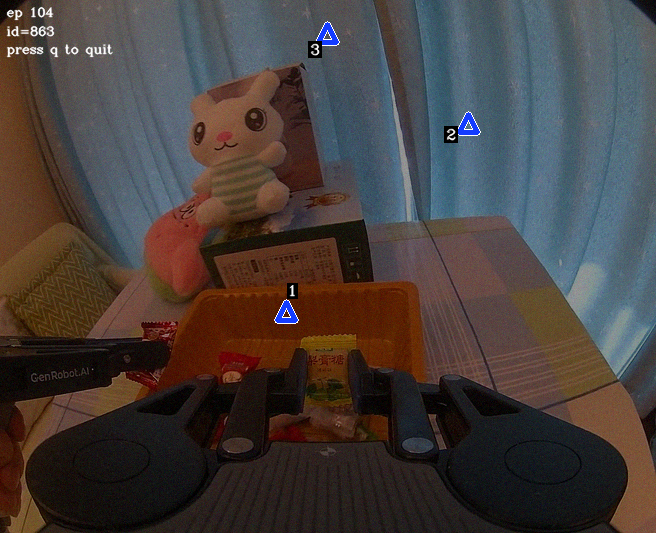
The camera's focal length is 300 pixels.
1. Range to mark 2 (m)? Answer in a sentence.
The camera is 0.489 m from mark 2.
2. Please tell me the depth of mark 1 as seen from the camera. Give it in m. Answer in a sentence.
Mark 1 sits about 0.356 m away.
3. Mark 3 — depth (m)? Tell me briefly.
Roughly 0.394 m from the viewpoint.
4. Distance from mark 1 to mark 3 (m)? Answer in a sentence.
It's about 0.462 m.
